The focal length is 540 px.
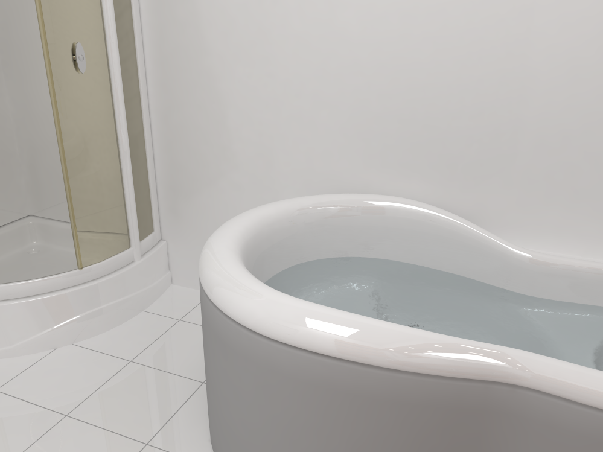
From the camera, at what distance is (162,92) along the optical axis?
7.70 ft

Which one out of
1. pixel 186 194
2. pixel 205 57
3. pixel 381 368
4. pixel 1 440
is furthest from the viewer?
pixel 186 194

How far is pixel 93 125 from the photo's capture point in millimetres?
2078

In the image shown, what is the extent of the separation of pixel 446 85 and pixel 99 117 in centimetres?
132

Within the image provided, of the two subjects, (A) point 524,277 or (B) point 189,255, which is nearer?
(A) point 524,277

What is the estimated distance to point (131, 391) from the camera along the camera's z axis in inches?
76.4

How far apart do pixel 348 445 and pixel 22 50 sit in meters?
2.36

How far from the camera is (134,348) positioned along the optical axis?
2.19m

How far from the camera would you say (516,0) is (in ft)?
5.62

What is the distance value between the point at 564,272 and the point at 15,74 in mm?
2569

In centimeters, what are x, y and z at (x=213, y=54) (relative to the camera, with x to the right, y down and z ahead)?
(-36, -70, 219)

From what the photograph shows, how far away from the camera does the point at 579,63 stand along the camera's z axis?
1.71 meters

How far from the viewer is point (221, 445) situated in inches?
61.3

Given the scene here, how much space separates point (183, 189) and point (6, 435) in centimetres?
120

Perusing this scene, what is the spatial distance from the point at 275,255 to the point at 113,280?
840 millimetres

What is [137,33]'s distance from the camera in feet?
7.35

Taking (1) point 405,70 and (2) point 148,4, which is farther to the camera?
(2) point 148,4

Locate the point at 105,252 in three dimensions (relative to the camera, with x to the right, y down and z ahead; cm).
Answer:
(-82, 11, 225)

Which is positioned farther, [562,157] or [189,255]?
[189,255]

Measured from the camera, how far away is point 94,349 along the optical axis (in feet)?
7.15

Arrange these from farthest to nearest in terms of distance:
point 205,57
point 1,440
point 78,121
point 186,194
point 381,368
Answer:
point 186,194 > point 205,57 > point 78,121 > point 1,440 > point 381,368

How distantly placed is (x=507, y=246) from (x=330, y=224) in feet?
2.02

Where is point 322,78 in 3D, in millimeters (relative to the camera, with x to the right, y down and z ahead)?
(81, -565, 2047)
